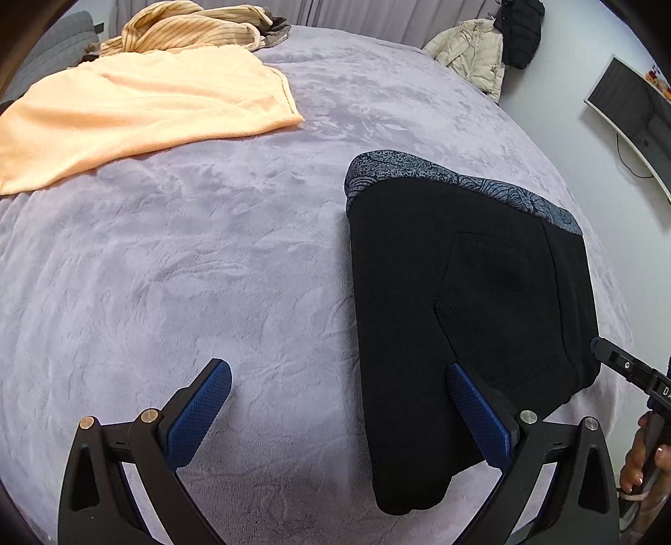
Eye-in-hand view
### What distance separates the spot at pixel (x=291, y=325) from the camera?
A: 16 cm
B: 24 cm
A

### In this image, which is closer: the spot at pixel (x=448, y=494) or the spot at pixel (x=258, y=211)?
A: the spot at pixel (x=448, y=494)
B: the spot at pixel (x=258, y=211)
A

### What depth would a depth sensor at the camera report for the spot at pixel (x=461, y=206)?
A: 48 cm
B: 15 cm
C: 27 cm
B

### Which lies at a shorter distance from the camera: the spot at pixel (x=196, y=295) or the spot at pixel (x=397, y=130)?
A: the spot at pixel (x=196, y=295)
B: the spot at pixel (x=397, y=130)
A

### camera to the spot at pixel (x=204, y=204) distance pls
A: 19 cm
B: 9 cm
A

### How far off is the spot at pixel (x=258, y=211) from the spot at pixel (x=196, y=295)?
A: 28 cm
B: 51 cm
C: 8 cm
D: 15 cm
C

